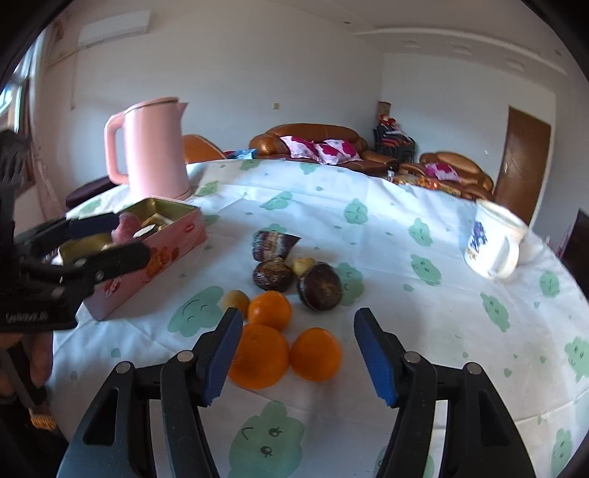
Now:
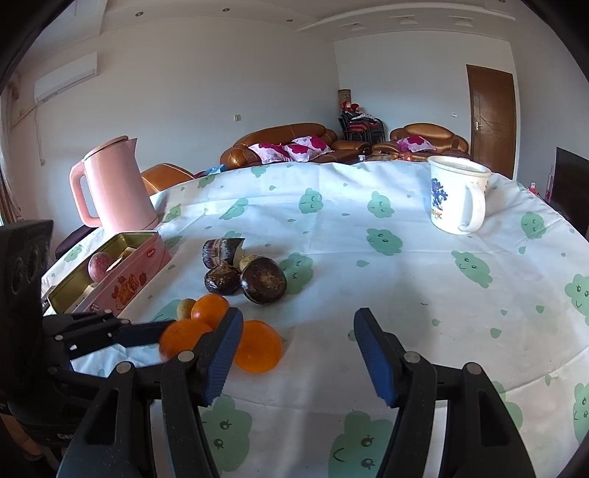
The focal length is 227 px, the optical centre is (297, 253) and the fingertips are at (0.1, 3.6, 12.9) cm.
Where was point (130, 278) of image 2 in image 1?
[162, 251]
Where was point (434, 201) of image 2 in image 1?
[472, 242]
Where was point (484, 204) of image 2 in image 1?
[517, 258]
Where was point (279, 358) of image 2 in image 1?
[337, 368]
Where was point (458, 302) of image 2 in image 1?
[483, 340]
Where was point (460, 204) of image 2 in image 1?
[496, 252]
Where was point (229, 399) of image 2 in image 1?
[281, 405]
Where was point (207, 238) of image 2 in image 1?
[251, 225]
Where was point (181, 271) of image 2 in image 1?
[221, 256]
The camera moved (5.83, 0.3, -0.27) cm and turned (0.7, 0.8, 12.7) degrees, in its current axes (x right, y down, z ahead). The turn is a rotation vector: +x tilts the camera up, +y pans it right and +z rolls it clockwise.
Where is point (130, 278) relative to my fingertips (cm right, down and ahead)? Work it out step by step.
In image 1: (162, 251)
Lens distortion: too large to triangulate
Estimated depth ~ 23.4 cm
Right of the camera ~ -21.7 cm
Down from the camera ~ 3.3 cm
From the fingertips = (right, down, depth) - fingertips = (-21.7, 3.3, 23.4) - (0.1, 3.6, 12.9) = (-21.8, -0.3, 10.5) cm
Between the fingers? no
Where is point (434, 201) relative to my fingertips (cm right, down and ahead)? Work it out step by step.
In image 1: (472, 242)
Lens distortion: too large to triangulate
Estimated depth ~ 27.4 cm
Right of the camera ~ 19.6 cm
Down from the camera ~ -7.4 cm
From the fingertips = (right, down, depth) - fingertips = (19.6, -7.4, 27.4) - (0.1, 3.6, 12.9) = (19.5, -11.0, 14.5) cm
Between the fingers? no
